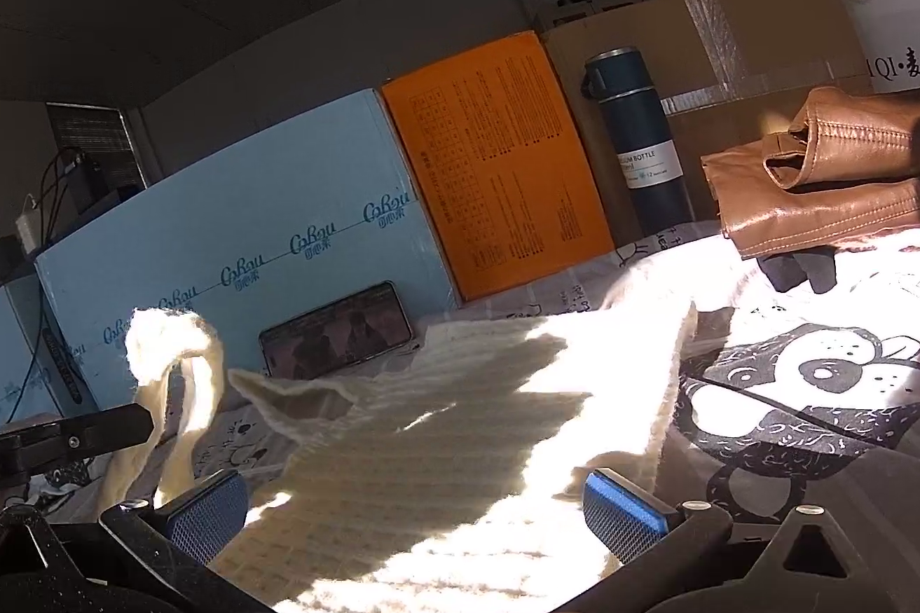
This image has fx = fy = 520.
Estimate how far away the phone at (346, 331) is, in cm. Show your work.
True size ≈ 15.9 cm
Edges: (266, 364), (402, 310)
Apparent size = sqrt((402 - 266)^2 + (364 - 310)^2) = 146 px
Distance = focal length * true size / apparent size = 520 * 15.9 / 146 = 56.6 cm
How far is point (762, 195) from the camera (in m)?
0.262
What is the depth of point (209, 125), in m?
3.844
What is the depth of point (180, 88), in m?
3.763
